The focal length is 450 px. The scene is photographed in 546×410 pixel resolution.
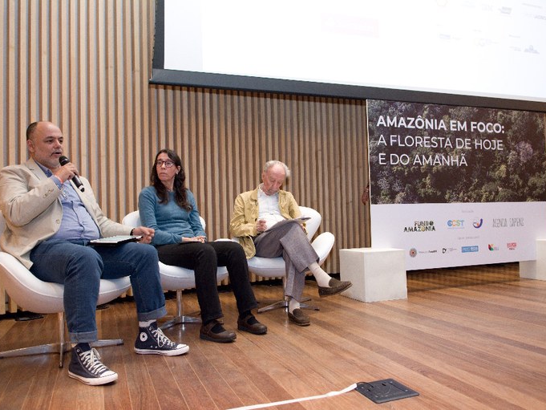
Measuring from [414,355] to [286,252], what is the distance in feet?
4.02

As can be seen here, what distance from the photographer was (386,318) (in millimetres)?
3189

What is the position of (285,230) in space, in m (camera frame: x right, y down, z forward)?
(0.09, 0.19, 3.27)

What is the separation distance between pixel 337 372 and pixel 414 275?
3662 mm

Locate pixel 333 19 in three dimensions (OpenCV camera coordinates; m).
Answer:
(0.56, -1.73, 4.20)

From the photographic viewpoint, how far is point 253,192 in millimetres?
3636

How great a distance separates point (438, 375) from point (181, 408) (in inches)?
44.5

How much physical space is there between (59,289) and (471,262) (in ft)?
12.4

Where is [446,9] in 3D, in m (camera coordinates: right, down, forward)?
(1.75, -1.98, 4.55)

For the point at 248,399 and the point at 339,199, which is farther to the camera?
the point at 339,199

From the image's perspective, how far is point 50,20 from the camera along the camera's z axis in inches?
153

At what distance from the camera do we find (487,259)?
4.55 metres

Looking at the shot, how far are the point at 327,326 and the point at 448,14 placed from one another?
3.44 metres

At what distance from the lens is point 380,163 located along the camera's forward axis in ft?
13.7

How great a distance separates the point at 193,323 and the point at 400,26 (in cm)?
339

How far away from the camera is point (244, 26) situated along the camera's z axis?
398 cm

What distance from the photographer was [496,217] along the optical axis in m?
4.63

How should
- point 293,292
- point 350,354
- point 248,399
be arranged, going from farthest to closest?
point 293,292
point 350,354
point 248,399

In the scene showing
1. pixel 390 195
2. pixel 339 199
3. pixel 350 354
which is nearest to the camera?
pixel 350 354

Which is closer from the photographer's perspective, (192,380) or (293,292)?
(192,380)

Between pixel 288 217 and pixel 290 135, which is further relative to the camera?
pixel 290 135

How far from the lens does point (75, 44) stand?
13.0ft

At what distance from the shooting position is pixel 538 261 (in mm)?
4795
